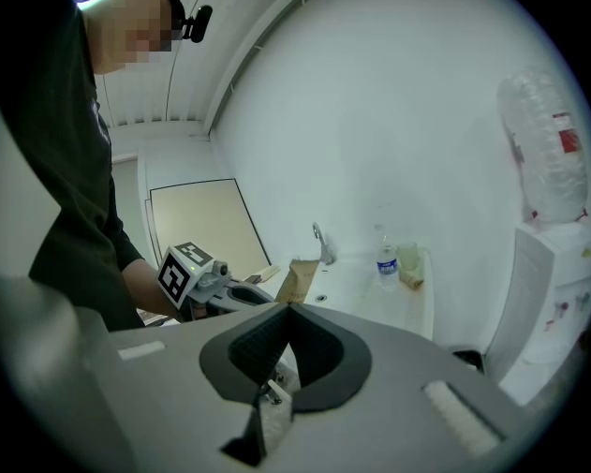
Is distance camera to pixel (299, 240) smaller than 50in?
Yes.

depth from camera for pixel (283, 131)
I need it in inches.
33.0

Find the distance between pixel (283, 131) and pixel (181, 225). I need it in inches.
44.4

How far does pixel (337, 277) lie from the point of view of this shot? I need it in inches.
28.1

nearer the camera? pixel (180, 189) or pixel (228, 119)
pixel (180, 189)

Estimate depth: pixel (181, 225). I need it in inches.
40.7

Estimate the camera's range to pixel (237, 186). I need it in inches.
57.2

